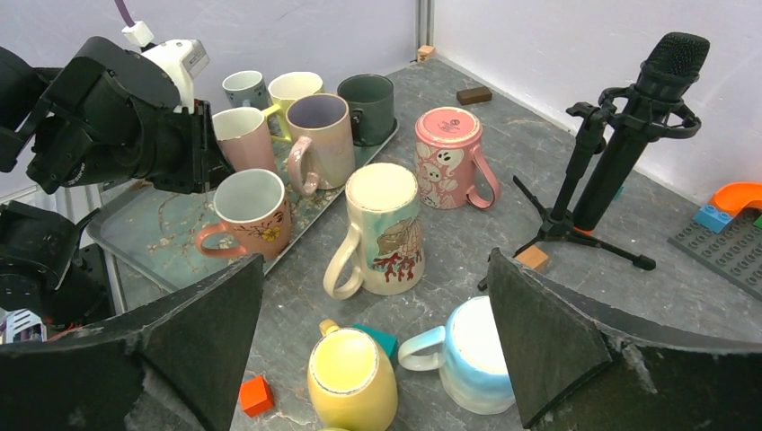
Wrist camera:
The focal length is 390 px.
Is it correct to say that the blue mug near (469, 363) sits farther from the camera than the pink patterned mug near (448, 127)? No.
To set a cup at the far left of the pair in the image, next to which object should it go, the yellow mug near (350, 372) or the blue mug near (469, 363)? The yellow mug.
